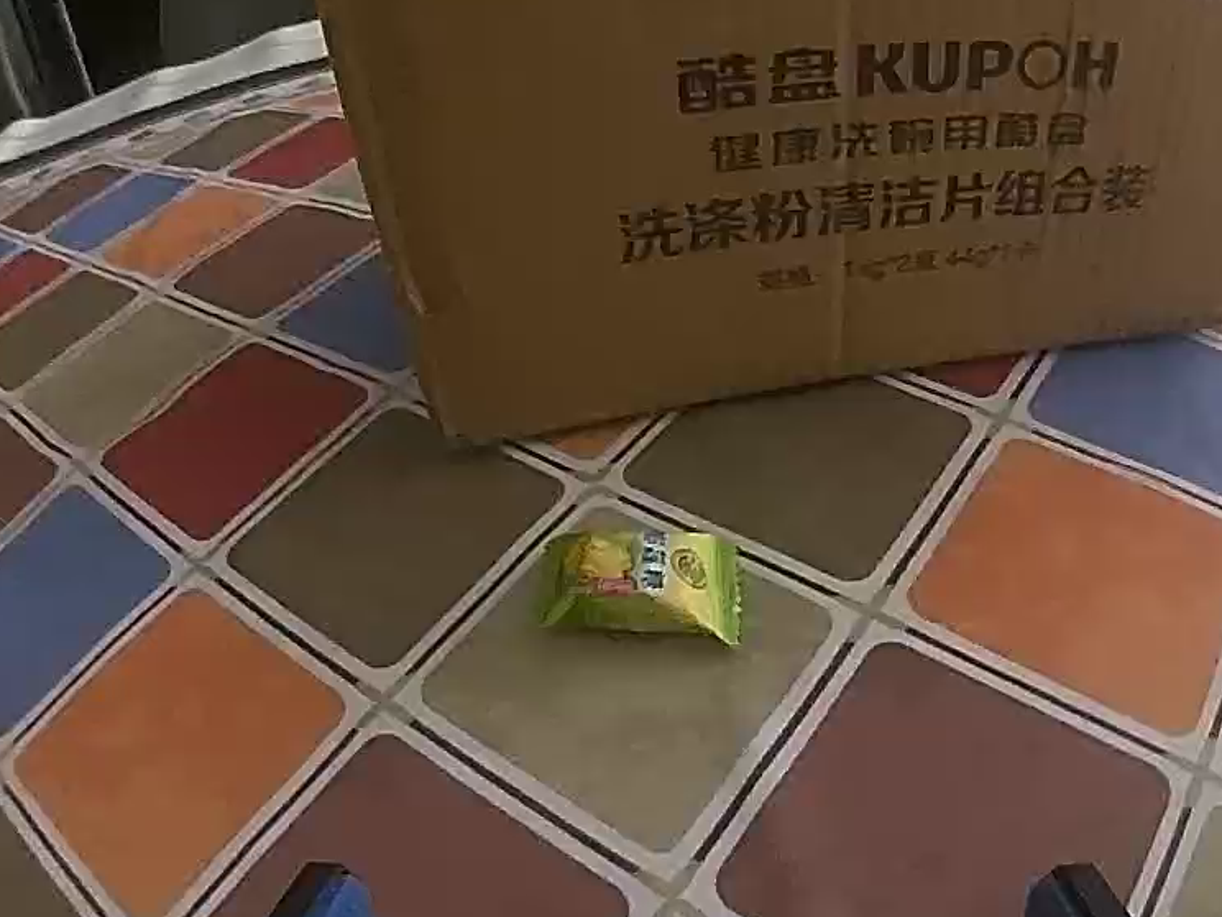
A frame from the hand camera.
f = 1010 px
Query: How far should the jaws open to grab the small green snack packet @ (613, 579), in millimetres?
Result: 22 millimetres.
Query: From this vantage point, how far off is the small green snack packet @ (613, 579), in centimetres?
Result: 20.1 centimetres.
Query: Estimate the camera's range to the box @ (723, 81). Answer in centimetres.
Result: 18.5 centimetres.
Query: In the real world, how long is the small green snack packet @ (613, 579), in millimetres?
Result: 38 millimetres.
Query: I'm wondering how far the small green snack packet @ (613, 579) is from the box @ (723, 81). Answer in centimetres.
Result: 10.4 centimetres.
